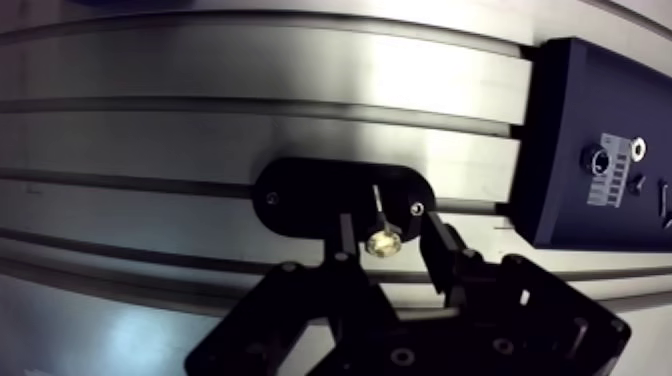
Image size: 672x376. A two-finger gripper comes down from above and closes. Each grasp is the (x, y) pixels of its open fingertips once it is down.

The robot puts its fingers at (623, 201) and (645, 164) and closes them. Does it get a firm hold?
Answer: No

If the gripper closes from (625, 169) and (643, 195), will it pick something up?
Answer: Yes

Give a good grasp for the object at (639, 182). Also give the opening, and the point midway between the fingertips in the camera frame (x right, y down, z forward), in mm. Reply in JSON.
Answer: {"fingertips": [[627, 170], [643, 192]], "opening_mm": 30, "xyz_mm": [230, -7, 211]}

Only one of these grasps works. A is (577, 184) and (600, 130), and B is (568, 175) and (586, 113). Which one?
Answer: A

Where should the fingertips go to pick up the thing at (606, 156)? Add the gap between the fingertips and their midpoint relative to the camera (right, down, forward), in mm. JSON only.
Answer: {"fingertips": [[583, 189], [599, 128]], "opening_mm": 42, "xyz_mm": [178, -22, 206]}

